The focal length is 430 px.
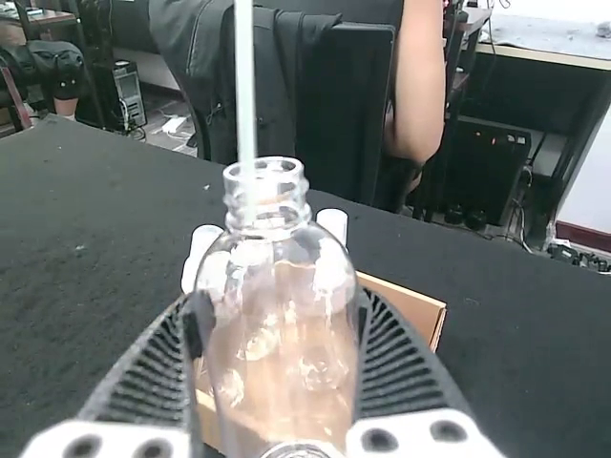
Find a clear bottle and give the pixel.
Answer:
(277, 362)

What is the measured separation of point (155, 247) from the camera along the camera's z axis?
42.5 centimetres

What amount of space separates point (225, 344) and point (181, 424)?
3.4 centimetres

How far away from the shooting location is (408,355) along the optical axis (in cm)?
9.6

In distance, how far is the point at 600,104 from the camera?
1.373m

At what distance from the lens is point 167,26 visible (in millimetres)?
643

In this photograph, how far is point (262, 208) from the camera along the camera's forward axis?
0.107 metres

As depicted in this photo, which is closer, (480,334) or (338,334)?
(338,334)

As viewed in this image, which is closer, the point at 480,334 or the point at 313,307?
the point at 313,307

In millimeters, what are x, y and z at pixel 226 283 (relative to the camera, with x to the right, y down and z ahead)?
(-19, 16, 112)

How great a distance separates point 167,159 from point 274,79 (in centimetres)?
20.5

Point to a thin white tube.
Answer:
[243, 87]

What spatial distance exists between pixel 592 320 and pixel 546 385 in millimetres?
89

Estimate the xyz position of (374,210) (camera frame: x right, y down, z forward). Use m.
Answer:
(0.083, -0.014, 0.482)

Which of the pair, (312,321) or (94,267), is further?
(94,267)

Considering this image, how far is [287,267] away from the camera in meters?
0.111

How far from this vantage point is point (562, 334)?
35.3 centimetres

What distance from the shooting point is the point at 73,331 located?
1.136 ft

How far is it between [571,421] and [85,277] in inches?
15.78
